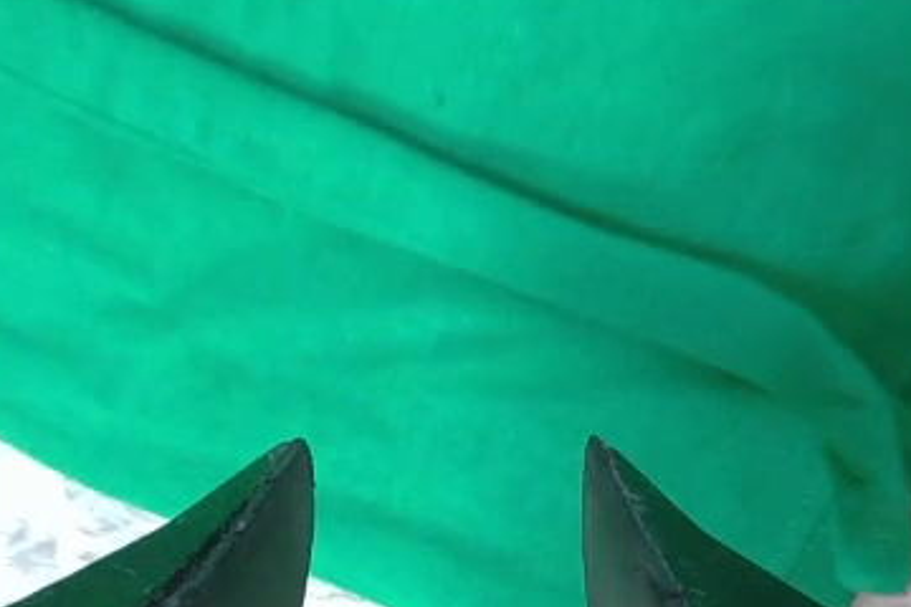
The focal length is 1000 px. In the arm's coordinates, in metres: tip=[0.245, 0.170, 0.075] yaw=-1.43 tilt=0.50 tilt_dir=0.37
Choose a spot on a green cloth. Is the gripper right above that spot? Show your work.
Green cloth: pixel (449, 110)
Going straight down, the gripper lands at: (496, 316)
Error right in the picture ≈ -0.009 m
Error up in the picture ≈ 0.043 m
Picture right, in the arm's axes = (cos(yaw), sin(yaw)) = (cos(-1.43), sin(-1.43)) = (0.140, -0.990)
Picture up, in the arm's axes = (-sin(yaw), cos(yaw)) = (0.990, 0.140)
Move = error right × picture right + error up × picture up = -0.009 × (0.140, -0.990) + 0.043 × (0.990, 0.140) = (0.041, 0.015) m
Goal = tip + move = (0.245, 0.170) + (0.041, 0.015) = (0.286, 0.185) m
Length of the move = √(0.041² + 0.015²) = 0.044 m
Lined up (within 0.02 m)? 0.044 ≥ 0.02, so no
